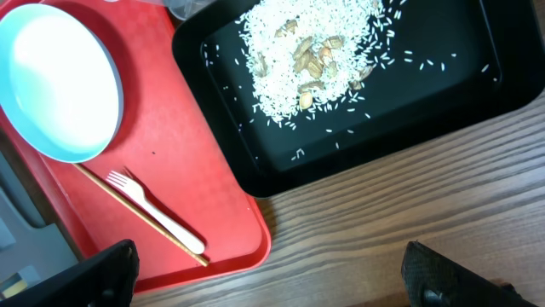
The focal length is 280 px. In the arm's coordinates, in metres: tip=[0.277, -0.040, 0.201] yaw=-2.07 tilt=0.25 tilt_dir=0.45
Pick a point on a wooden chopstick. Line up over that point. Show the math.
Wooden chopstick: at (95, 179)
Spot straight below the gripper: (311, 131)
Gap right in the image ≈ -0.288 m
Gap up in the image ≈ -0.081 m
Image right, in the arm's axes = (cos(yaw), sin(yaw)) = (cos(-2.07), sin(-2.07)) = (-0.479, -0.878)
Image up, in the arm's axes = (-sin(yaw), cos(yaw)) = (0.878, -0.479)
Move = gap right × image right + gap up × image up = -0.288 × (-0.479, -0.878) + (-0.081) × (0.878, -0.479) = (0.067, 0.292) m
Target = tip + move = (0.277, -0.040) + (0.067, 0.292) = (0.344, 0.252) m
Distance to move = √(0.067² + 0.292²) = 0.300 m
Lined up to begin with (within 0.02 m)? 0.300 ≥ 0.02, so no
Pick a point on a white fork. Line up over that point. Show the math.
White fork: at (129, 187)
Spot straight below the gripper: (311, 131)
Gap right in the image ≈ -0.235 m
Gap up in the image ≈ -0.086 m
Image right, in the arm's axes = (cos(yaw), sin(yaw)) = (cos(-2.07), sin(-2.07)) = (-0.479, -0.878)
Image up, in the arm's axes = (-sin(yaw), cos(yaw)) = (0.878, -0.479)
Move = gap right × image right + gap up × image up = -0.235 × (-0.479, -0.878) + (-0.086) × (0.878, -0.479) = (0.037, 0.248) m
Target = tip + move = (0.277, -0.040) + (0.037, 0.248) = (0.314, 0.208) m
Distance to move = √(0.037² + 0.248²) = 0.251 m
Lined up to begin with (within 0.02 m)? 0.251 ≥ 0.02, so no
